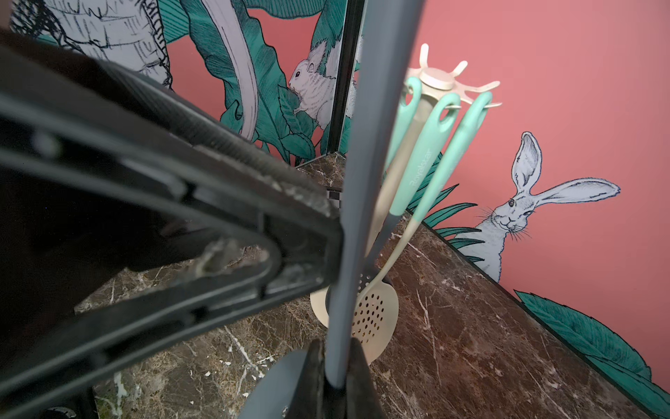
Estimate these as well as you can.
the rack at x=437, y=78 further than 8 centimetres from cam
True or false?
True
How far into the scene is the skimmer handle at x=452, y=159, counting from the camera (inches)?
7.4 inches
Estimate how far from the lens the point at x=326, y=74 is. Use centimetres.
64.9 centimetres
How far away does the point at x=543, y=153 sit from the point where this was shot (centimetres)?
43.8 centimetres
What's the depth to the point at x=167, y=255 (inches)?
3.6 inches
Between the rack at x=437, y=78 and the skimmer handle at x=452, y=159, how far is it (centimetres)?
5.7 centimetres
